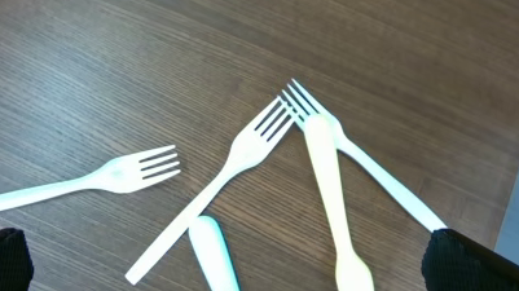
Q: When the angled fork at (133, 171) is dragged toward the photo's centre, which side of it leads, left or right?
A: Right.
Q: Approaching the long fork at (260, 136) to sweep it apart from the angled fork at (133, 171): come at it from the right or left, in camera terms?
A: Left.
